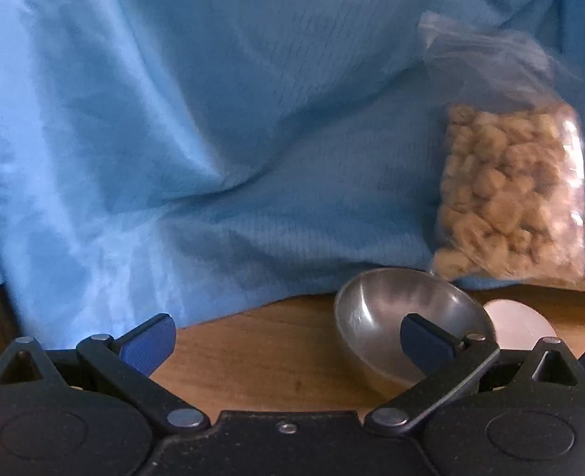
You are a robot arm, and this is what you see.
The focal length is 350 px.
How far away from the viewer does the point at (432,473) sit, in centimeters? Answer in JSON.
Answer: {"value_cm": 4.2}
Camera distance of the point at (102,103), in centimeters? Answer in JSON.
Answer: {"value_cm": 18.4}
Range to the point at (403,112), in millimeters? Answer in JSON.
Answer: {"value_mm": 301}
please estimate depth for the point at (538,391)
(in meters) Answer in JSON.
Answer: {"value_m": 0.057}
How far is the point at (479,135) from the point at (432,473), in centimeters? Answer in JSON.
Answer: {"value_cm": 25.8}
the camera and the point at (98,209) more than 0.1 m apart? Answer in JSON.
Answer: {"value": true}
